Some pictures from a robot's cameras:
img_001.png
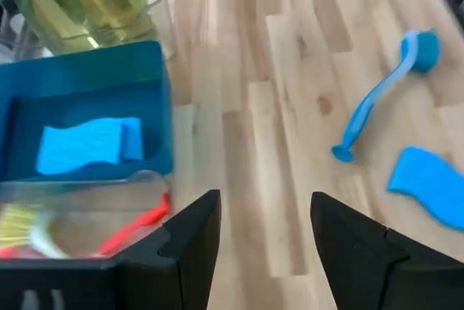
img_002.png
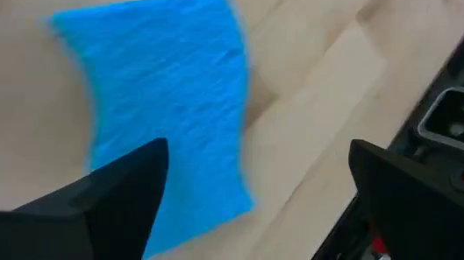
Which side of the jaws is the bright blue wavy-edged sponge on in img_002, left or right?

left

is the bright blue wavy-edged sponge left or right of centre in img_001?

right

